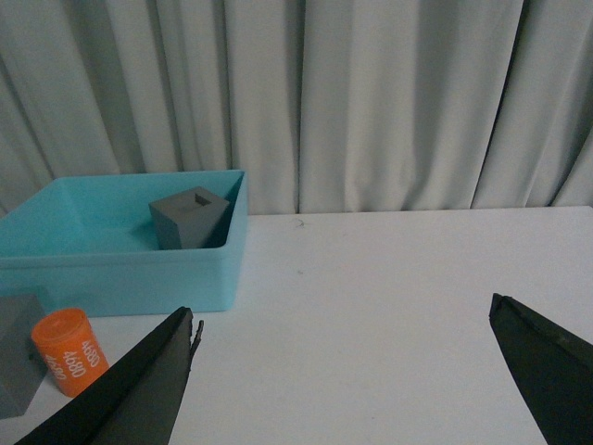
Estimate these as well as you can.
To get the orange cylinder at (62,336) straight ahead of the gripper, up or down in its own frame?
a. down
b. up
a

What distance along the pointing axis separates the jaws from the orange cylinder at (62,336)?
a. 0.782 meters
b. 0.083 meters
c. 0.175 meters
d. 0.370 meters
c

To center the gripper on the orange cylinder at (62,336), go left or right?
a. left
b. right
a

